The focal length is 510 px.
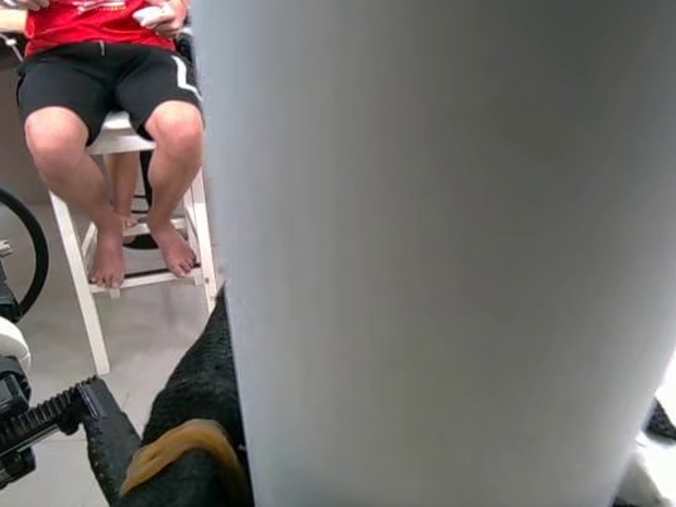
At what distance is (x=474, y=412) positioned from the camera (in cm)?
5.6

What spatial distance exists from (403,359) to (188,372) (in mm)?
31

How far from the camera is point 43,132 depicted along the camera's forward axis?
0.932 meters

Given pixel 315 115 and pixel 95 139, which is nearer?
pixel 315 115

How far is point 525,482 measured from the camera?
0.204 ft

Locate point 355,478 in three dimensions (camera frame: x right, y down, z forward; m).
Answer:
(0.002, 0.027, 0.062)

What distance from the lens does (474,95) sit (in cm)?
4.1

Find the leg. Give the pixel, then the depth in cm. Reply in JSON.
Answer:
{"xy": [459, 225], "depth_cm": 4.6}

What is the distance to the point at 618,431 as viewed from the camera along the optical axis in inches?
2.44

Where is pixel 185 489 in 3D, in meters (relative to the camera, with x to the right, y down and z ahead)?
(-0.019, 0.030, 0.065)

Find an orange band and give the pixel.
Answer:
(188, 435)

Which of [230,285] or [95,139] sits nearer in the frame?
[230,285]

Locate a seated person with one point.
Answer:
[94,72]

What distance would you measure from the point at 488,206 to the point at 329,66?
1.9cm

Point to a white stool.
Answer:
(149, 277)

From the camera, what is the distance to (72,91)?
3.142 feet

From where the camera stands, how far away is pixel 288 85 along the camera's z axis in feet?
0.145

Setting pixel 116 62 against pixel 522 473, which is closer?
pixel 522 473

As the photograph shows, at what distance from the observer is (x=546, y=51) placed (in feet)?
0.131

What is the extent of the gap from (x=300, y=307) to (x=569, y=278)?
0.027 meters
